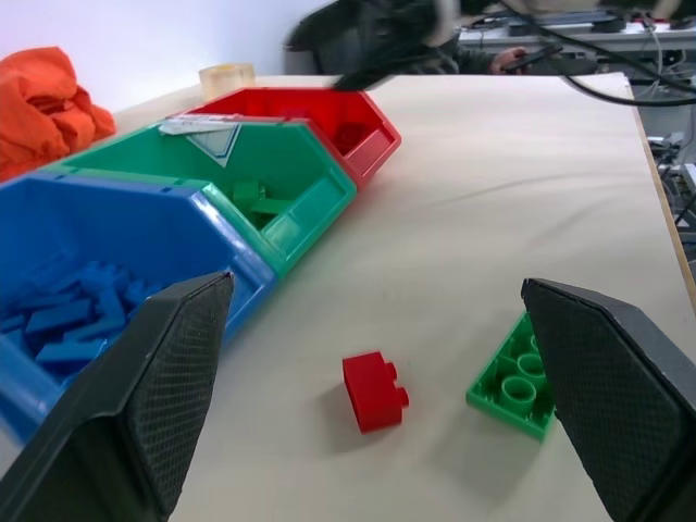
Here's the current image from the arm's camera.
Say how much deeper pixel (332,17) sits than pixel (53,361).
~8.9 cm.
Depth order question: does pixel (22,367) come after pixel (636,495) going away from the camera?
Yes.
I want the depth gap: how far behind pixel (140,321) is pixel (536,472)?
~9.5 cm.
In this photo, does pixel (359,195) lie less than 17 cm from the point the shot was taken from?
No.
